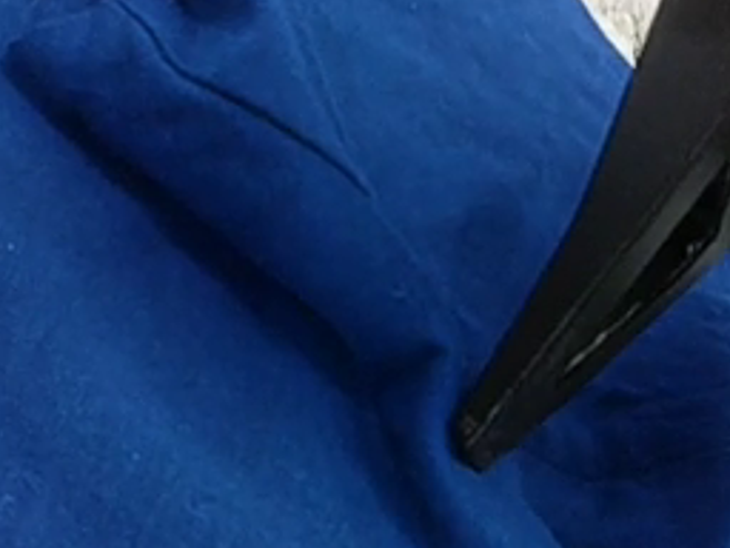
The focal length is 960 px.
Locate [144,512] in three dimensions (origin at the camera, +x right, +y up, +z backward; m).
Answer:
(-0.027, -0.028, -0.111)

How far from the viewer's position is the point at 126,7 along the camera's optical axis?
5.03 inches

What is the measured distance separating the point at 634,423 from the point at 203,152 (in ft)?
0.28

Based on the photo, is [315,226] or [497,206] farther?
[497,206]

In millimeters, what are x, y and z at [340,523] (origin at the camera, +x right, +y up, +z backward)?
(-4, -33, -126)

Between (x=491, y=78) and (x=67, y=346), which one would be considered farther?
(x=491, y=78)

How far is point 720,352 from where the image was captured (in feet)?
0.54

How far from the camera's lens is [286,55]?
0.13 m

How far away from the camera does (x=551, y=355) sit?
0.409ft

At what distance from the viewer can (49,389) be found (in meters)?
0.11

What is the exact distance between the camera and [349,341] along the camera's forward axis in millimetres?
136

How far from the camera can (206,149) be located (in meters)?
0.13

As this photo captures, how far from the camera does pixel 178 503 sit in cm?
11.4

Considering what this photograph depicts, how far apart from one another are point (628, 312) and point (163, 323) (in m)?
0.07

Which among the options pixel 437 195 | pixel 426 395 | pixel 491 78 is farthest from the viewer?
pixel 491 78

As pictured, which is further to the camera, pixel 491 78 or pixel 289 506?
pixel 491 78

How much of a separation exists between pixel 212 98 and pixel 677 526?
98 mm

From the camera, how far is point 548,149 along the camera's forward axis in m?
0.19

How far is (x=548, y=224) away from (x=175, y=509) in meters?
0.09

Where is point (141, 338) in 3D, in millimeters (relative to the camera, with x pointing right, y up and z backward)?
(-29, -8, -122)

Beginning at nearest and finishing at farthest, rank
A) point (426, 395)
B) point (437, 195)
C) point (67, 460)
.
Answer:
point (67, 460) → point (426, 395) → point (437, 195)

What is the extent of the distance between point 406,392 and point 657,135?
0.05m

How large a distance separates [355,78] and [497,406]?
2.77 inches
